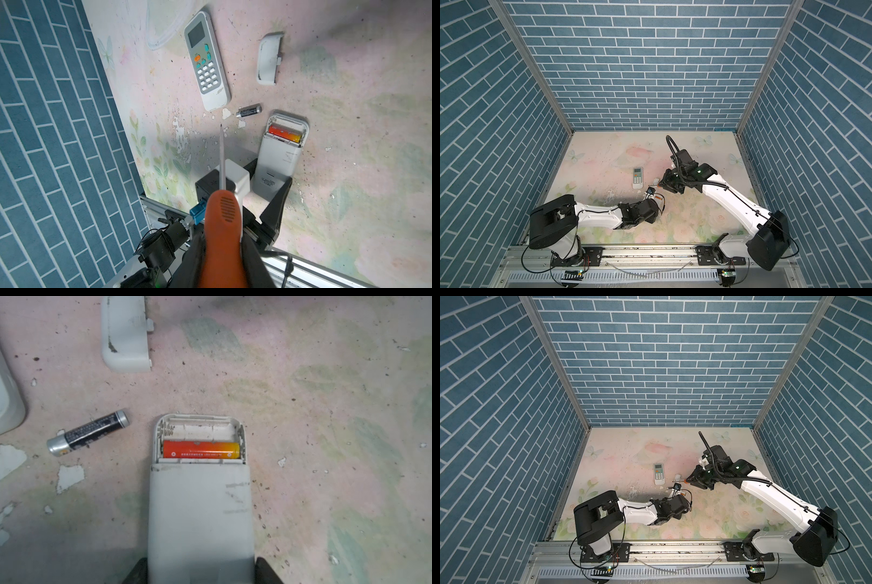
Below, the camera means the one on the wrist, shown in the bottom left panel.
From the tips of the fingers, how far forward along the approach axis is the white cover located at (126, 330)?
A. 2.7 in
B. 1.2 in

A. 2.7 in

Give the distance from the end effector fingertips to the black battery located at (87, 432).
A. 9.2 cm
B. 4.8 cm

A. 9.2 cm

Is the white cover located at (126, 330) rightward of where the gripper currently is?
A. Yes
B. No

B. No

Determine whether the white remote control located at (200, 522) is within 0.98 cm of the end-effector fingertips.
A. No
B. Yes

A. No

